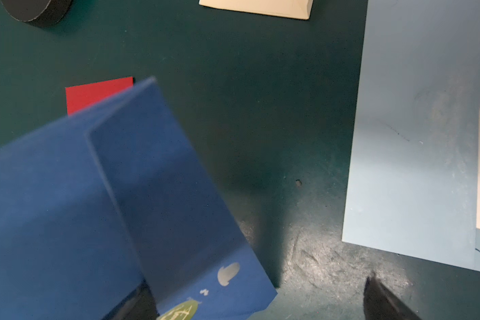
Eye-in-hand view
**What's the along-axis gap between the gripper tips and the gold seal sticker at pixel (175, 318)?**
About 12 millimeters.

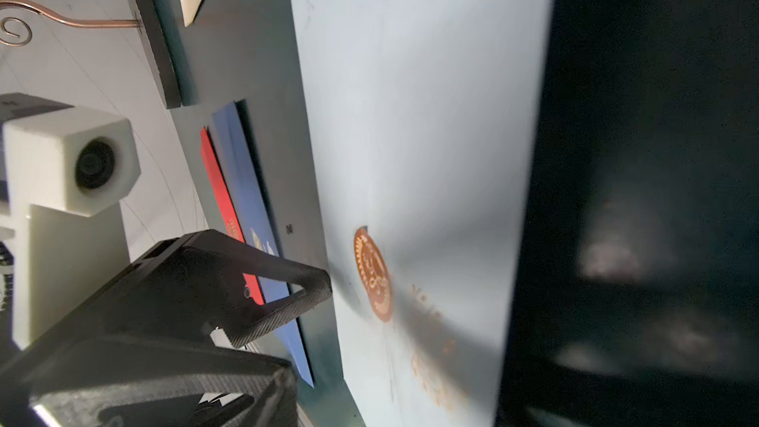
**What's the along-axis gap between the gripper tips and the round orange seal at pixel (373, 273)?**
About 37 millimeters.

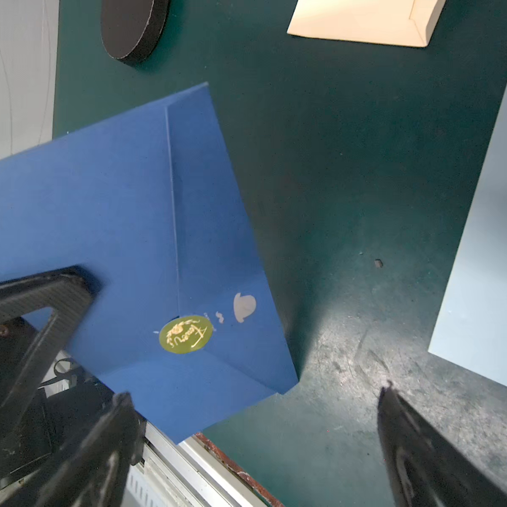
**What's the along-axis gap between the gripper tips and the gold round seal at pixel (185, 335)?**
About 73 millimeters.

